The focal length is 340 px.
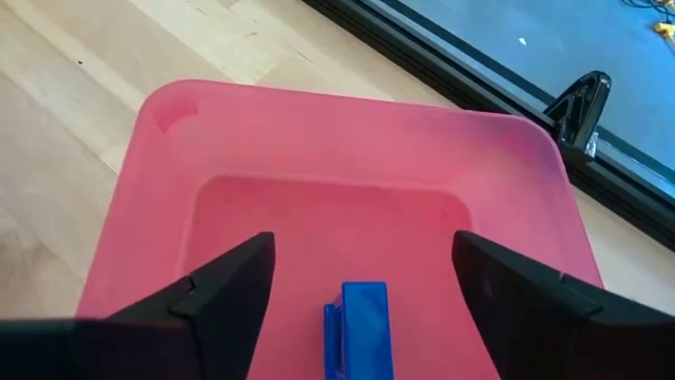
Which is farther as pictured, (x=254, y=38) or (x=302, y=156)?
(x=254, y=38)

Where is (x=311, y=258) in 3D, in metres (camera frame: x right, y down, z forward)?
(-0.013, 0.038, 0.189)

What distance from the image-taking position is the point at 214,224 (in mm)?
188

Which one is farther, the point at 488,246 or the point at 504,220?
the point at 504,220

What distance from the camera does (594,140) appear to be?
223 mm

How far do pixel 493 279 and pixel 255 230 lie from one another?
0.135 m

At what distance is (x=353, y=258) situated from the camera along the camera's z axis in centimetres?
19.2

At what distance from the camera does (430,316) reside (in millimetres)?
185

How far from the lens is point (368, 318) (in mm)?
116

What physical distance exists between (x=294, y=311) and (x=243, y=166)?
86 mm

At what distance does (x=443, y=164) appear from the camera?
0.639 ft

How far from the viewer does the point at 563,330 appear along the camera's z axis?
6.3cm

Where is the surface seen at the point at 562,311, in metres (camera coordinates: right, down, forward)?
(0.042, 0.023, 0.063)

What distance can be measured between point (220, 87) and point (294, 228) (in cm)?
8.6

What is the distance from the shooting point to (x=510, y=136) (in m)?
0.168

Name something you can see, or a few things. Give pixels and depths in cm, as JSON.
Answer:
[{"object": "red tray", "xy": [348, 137], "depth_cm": 17.4}, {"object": "dark-blue block", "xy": [360, 327], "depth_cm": 11.4}]

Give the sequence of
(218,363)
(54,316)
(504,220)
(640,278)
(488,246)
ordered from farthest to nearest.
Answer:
1. (640,278)
2. (504,220)
3. (54,316)
4. (488,246)
5. (218,363)

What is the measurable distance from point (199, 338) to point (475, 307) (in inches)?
2.80
